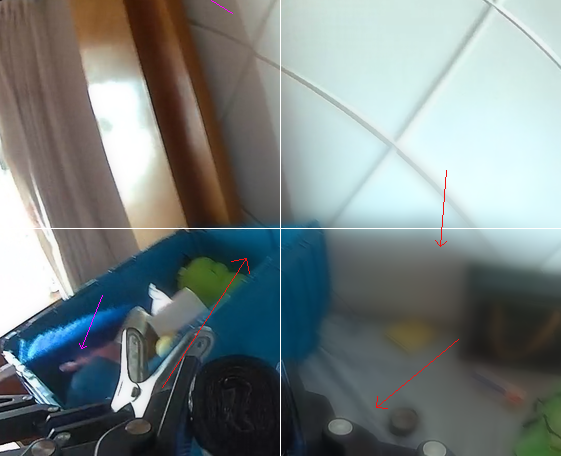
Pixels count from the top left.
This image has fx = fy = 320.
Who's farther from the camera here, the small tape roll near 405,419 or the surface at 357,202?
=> My answer is the surface at 357,202.
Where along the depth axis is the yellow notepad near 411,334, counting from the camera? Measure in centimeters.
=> That's 70.2 cm.
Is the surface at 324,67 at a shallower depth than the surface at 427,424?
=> Nope.
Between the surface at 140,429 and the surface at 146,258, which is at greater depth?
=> That would be the surface at 146,258.
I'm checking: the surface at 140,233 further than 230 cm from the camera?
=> Nope.
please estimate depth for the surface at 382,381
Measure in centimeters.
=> Its depth is about 58.5 cm.
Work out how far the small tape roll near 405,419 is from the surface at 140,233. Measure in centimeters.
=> About 95.4 cm apart.
